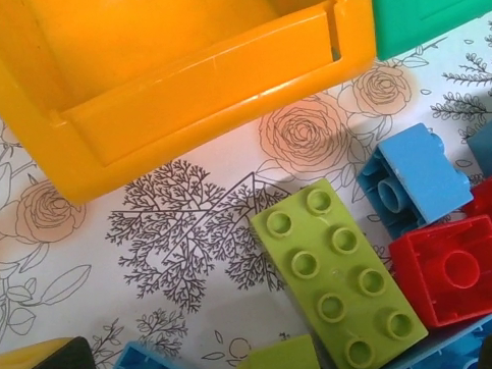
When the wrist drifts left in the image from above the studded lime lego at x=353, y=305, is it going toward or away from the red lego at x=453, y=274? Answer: away from
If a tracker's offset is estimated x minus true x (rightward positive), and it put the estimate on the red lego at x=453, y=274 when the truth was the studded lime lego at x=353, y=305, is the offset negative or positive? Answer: positive
